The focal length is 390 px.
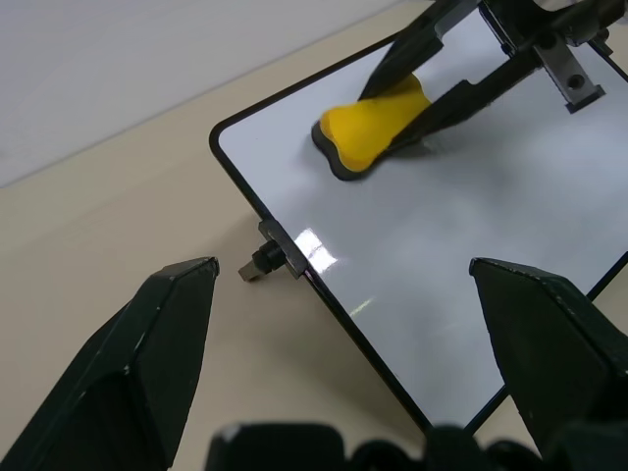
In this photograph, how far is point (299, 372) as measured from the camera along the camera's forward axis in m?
0.22

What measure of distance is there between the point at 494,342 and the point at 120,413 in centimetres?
8.1

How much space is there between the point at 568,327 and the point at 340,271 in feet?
0.41

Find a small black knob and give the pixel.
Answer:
(253,268)

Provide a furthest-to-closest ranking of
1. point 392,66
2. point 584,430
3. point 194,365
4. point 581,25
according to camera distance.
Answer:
point 392,66
point 581,25
point 194,365
point 584,430

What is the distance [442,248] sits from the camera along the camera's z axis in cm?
20.0

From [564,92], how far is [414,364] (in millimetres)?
134

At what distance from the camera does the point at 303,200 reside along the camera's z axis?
0.638 ft

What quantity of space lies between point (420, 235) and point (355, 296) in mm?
49

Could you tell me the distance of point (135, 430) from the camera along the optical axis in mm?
64

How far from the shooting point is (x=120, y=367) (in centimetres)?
5.9

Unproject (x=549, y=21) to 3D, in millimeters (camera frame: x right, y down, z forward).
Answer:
(97, -89, 156)

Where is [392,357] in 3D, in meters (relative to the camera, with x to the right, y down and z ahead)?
(0.036, 0.056, 0.179)

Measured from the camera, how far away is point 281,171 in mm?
197

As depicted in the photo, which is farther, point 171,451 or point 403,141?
point 403,141

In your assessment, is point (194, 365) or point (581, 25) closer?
point (194, 365)

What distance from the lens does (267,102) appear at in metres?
0.21

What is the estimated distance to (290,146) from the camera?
0.662ft
